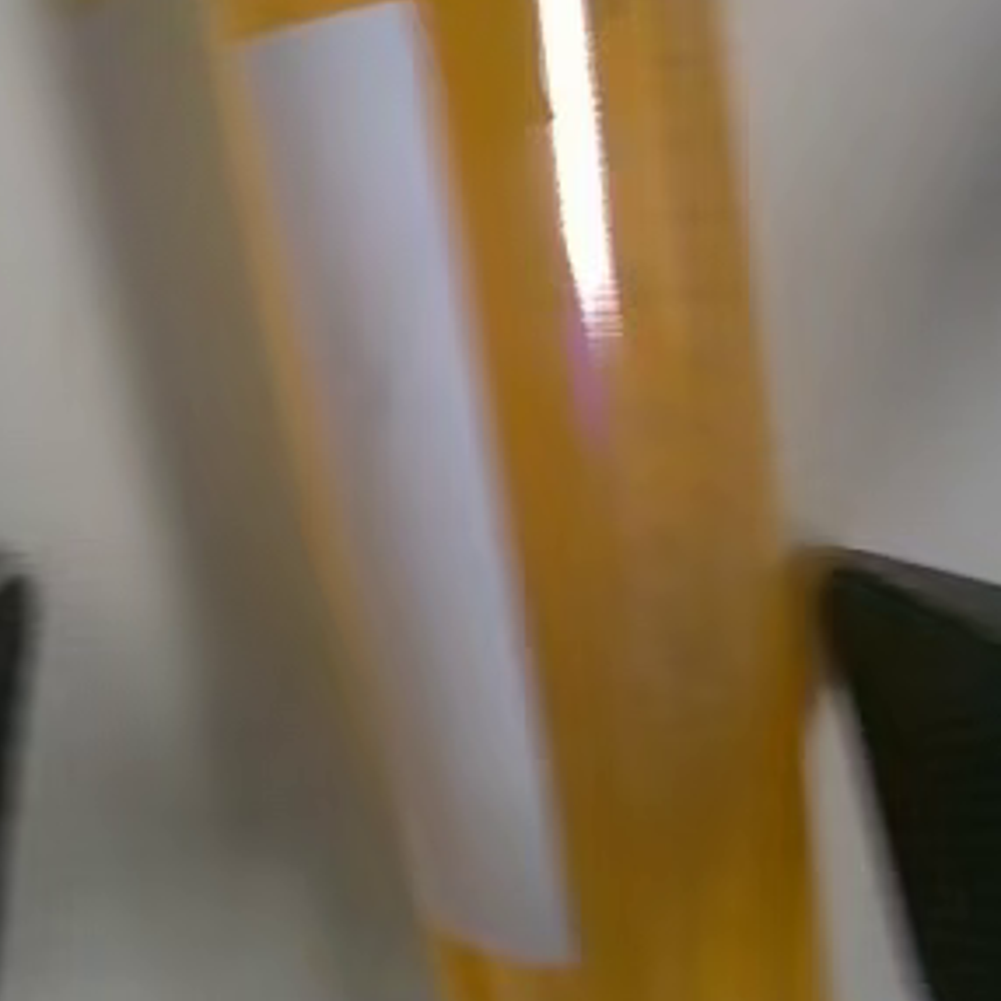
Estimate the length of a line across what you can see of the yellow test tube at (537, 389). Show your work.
Real size ≈ 3.1 cm
Edge pixels: (295, 424), (760, 358)
Size in the image = sqrt((760 - 295)^2 + (424 - 358)^2) = 470 px
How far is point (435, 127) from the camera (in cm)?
7.7
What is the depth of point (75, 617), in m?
0.108
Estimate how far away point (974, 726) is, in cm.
8.2
